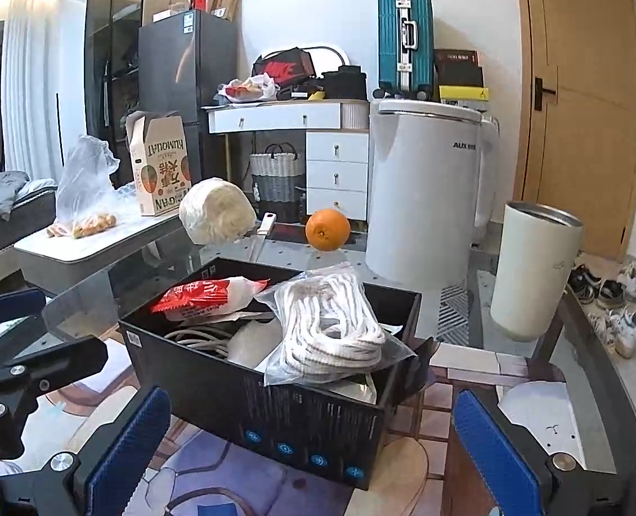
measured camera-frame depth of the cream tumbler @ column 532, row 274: 10.8 in
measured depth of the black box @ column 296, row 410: 6.3 in
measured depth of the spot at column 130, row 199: 44.9 in
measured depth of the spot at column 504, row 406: 8.8 in
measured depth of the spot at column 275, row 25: 78.5 in
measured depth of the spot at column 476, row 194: 15.5 in
